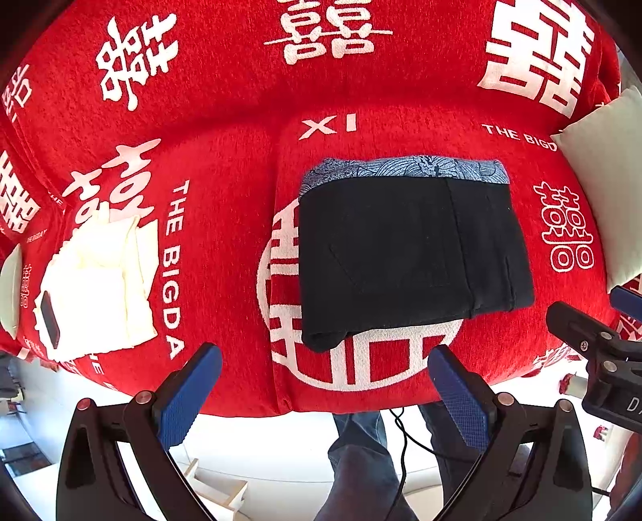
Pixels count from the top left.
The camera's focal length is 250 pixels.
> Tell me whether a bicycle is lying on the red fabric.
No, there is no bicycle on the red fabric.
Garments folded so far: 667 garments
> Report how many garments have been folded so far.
So far, 667 garments have been folded.
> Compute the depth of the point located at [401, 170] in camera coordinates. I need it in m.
0.260
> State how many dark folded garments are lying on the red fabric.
There is one dark folded garment on the red fabric.
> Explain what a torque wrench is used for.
A torque wrench is used to tighten bolts or nuts to a specific torque.
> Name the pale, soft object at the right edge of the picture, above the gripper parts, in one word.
Pillow
